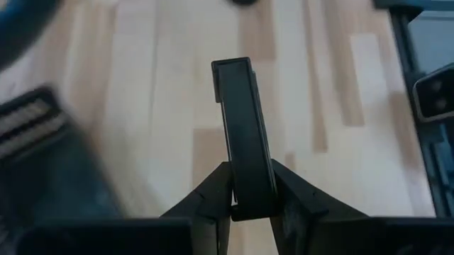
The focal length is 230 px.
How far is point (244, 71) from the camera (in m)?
0.092
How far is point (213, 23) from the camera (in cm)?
25.8
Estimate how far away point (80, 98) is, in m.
0.228
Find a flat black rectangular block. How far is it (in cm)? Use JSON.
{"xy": [245, 127], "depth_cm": 8.6}
